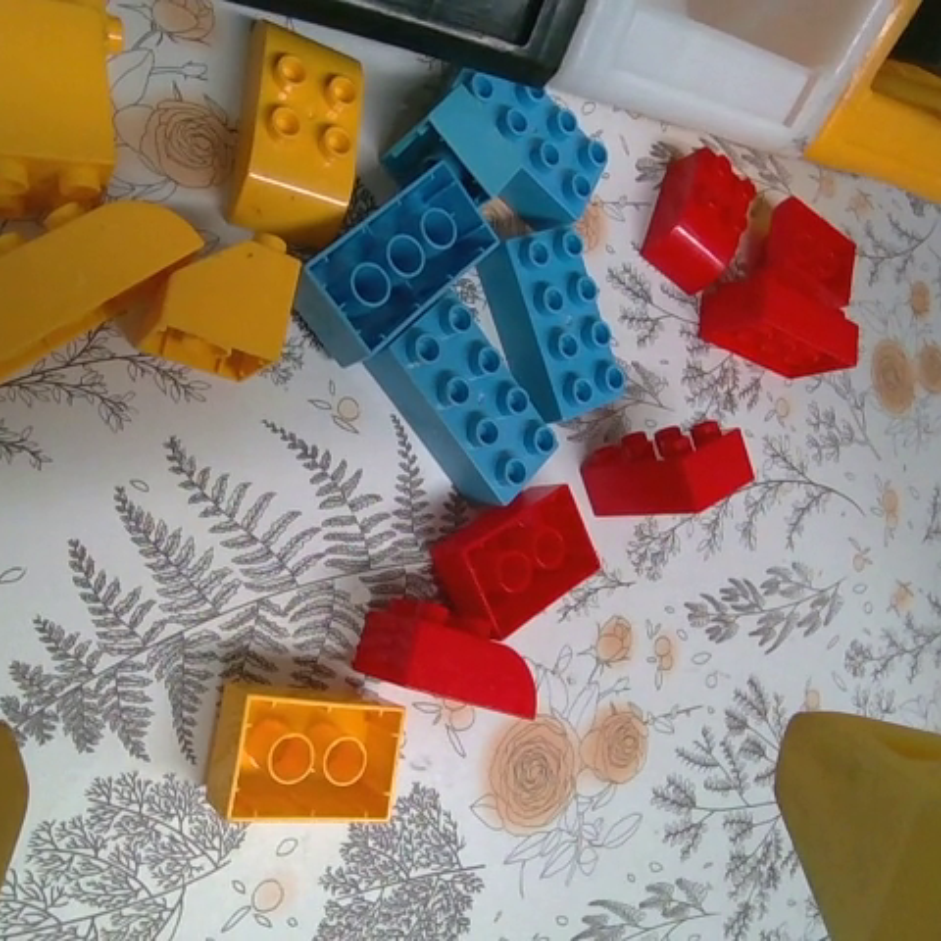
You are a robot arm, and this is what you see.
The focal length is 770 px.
If I nudge the orange-yellow lego @ (304, 89) closer to the orange-yellow brick @ (38, 116), which way does it travel in the photo, left or right?
left
Seen from in front of a backlit sign showing this photo, does the orange-yellow brick @ (38, 116) appear to the left or right of the orange-yellow lego @ (304, 89)?
left
